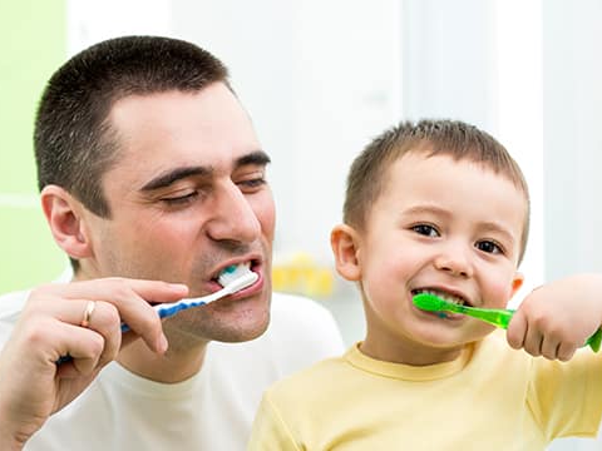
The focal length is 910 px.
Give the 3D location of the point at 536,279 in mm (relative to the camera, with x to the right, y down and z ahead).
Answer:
(375, 87, 1450)

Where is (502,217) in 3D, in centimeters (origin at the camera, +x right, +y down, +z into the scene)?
(21, -1, 97)

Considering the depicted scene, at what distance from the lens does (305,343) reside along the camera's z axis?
1.42m

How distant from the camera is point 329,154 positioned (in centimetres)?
254

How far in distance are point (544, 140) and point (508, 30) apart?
10.3 inches

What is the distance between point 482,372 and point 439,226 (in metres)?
0.18

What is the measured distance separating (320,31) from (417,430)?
175cm

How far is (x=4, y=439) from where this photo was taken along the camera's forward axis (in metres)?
0.89

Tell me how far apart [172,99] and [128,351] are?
33cm

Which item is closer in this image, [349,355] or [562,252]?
[349,355]

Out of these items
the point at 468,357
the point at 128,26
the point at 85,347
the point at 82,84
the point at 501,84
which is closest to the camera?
the point at 85,347

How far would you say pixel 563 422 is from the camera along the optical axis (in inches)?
39.3

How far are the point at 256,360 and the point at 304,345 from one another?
0.09 m

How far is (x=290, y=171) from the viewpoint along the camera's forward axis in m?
2.54

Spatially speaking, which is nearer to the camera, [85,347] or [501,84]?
[85,347]

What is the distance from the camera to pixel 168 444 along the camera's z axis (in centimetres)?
121

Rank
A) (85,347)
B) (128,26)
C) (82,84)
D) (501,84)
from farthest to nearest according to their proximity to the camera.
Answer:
1. (128,26)
2. (501,84)
3. (82,84)
4. (85,347)

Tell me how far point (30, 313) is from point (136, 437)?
368 mm

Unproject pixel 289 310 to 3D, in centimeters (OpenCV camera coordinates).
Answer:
(-2, 14, 146)

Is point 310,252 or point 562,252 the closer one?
point 562,252

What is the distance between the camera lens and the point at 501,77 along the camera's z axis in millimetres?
1598

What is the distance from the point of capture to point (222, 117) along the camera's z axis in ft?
3.79

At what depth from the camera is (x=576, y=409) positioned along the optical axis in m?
0.98
